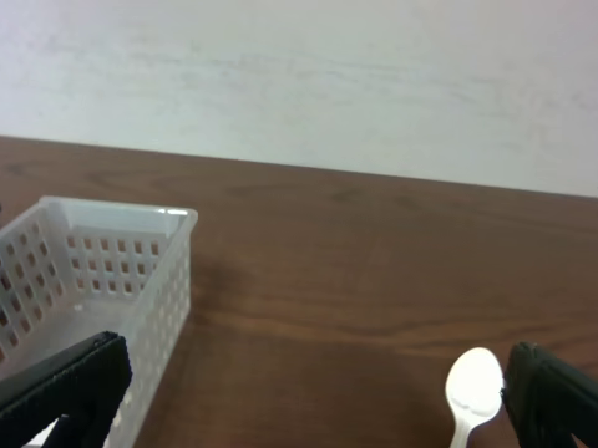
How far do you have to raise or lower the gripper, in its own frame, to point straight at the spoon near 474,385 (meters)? down 0.150 meters
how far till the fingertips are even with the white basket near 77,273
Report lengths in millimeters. 211 millimeters
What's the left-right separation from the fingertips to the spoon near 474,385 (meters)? right 0.111 meters
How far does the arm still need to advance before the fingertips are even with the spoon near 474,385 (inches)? 5.4 inches
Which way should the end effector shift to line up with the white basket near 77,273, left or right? left
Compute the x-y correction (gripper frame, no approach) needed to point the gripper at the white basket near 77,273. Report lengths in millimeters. left 196 millimeters; down 105 millimeters
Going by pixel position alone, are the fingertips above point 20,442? yes
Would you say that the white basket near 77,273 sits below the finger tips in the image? no
